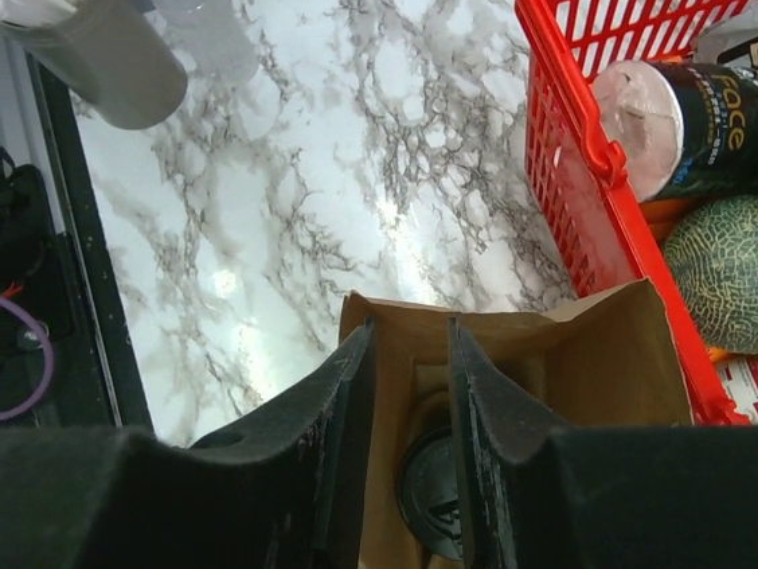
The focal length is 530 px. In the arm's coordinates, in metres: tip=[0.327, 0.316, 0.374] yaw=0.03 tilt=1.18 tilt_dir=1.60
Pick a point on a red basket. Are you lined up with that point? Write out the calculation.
Red basket: at (608, 22)
Going straight down, the gripper lands at: (430, 405)
Error right in the image ≈ 0.137 m
Error up in the image ≈ 0.263 m
Image right, in the arm's axes = (cos(yaw), sin(yaw)) = (cos(0.03), sin(0.03)) = (1.000, 0.030)
Image up, in the arm's axes = (-sin(yaw), cos(yaw)) = (-0.030, 1.000)
Move = error right × image right + error up × image up = 0.137 × (1.000, 0.030) + 0.263 × (-0.030, 1.000) = (0.129, 0.267) m
New position = tip + move = (0.327, 0.316) + (0.129, 0.267) = (0.456, 0.583) m
Distance to move = √(0.129² + 0.267²) = 0.297 m
Lined up (within 0.02 m)? 0.297 ≥ 0.02, so no
